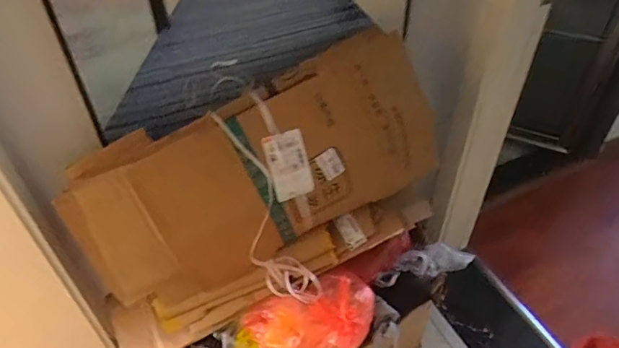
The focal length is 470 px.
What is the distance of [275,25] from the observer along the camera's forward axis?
0.93 m

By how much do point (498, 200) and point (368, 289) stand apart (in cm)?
119.9

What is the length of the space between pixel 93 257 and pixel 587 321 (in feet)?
6.73

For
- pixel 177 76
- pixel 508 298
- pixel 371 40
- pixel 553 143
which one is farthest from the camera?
pixel 553 143

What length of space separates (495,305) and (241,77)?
1.06 m

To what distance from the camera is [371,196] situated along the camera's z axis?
1.11 metres

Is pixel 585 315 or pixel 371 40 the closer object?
pixel 371 40

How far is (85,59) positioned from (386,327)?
82.2 cm

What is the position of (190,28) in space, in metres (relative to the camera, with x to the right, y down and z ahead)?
(-0.222, -0.272, 0.873)

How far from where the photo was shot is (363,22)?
3.274 feet

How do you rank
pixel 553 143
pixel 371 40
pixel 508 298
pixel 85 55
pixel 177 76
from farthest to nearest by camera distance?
pixel 553 143 > pixel 508 298 > pixel 371 40 > pixel 177 76 > pixel 85 55

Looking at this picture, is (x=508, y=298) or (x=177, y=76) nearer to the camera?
(x=177, y=76)

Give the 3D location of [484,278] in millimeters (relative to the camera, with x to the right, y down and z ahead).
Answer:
(544, 324, 1453)

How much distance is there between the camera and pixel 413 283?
1131 mm

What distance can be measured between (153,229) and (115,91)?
0.26 metres

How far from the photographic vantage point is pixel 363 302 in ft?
3.31

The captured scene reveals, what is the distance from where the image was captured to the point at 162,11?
82.2 cm

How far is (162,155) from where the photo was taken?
836mm

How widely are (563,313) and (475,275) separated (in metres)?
0.92

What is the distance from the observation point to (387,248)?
3.701ft

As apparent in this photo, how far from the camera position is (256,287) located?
101.1cm

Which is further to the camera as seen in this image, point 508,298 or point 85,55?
point 508,298

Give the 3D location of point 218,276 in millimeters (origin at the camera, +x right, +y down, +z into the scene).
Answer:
(-184, 205, 940)
